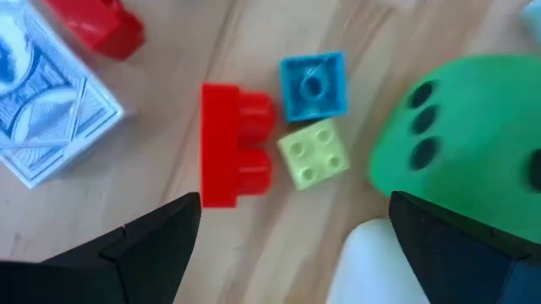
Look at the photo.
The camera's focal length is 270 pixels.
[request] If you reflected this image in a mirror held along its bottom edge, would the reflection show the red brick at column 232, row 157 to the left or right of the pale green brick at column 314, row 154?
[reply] left
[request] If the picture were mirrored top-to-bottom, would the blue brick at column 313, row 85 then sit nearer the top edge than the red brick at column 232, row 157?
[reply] no
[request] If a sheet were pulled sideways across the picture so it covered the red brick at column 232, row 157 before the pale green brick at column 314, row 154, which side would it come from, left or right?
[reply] left
